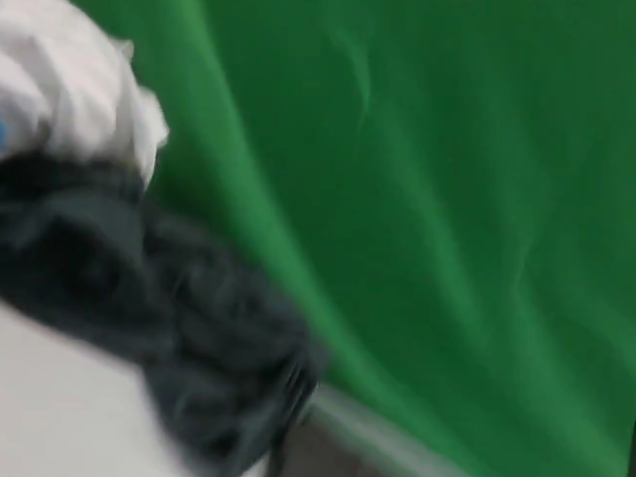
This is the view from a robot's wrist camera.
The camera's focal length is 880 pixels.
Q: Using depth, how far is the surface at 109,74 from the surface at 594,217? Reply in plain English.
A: About 36.2 cm, straight-line.
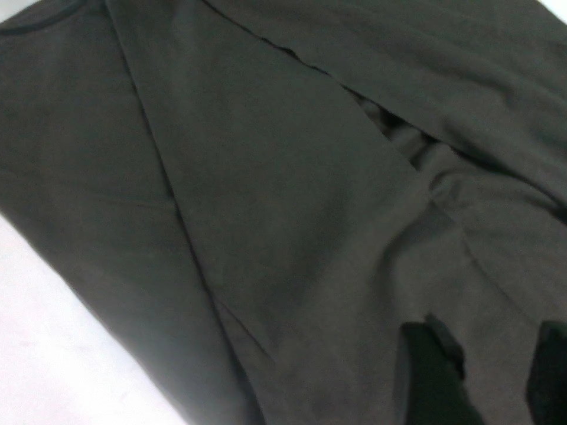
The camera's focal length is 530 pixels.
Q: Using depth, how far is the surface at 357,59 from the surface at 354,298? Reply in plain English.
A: About 20.4 cm, straight-line.
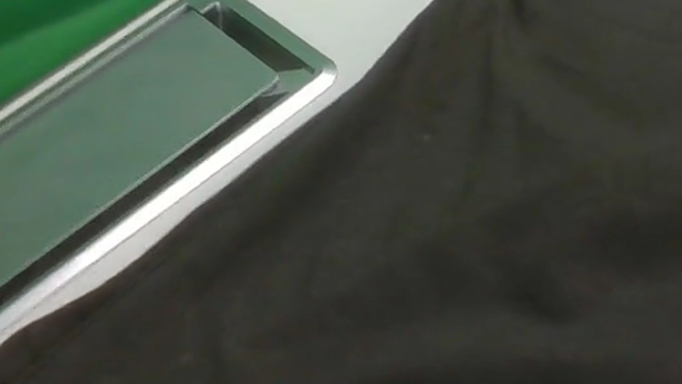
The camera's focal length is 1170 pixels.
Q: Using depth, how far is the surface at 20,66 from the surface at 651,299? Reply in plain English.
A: About 33.7 cm, straight-line.
